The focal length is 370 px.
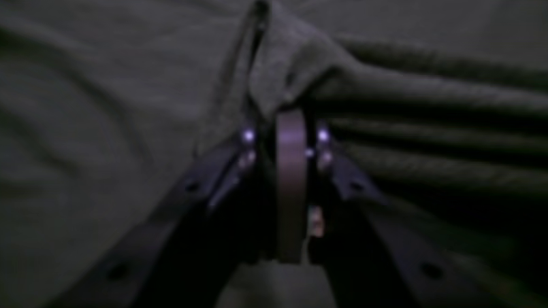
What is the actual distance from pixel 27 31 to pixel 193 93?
0.278 ft

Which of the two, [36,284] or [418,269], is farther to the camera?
[36,284]

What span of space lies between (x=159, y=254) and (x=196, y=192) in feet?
0.063

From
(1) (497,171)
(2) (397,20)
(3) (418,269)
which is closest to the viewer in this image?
(3) (418,269)

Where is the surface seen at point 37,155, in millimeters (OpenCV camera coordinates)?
(-111, 1, 175)

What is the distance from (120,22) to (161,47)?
24 millimetres

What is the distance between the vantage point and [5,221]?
17.2cm

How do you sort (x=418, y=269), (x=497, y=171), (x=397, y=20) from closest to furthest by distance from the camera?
(x=418, y=269) → (x=497, y=171) → (x=397, y=20)

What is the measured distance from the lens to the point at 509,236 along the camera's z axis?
6.45 inches

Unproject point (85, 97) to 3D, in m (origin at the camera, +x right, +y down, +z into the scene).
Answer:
(-0.091, -0.027, 0.179)

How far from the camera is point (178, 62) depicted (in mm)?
185

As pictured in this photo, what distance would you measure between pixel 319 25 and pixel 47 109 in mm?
141

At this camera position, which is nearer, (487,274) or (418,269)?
(418,269)

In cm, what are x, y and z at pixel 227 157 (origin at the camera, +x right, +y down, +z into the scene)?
(-1.2, 0.1, 9.5)

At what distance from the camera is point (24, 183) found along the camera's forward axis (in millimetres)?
173

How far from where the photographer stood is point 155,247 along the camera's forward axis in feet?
0.218

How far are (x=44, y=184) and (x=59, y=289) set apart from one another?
4.9 centimetres

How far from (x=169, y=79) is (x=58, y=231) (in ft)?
0.289

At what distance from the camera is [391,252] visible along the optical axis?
0.066 metres

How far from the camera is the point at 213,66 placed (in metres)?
0.186

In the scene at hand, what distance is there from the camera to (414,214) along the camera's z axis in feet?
0.526

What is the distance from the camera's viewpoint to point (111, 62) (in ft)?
0.595

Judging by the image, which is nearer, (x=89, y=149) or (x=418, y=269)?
(x=418, y=269)
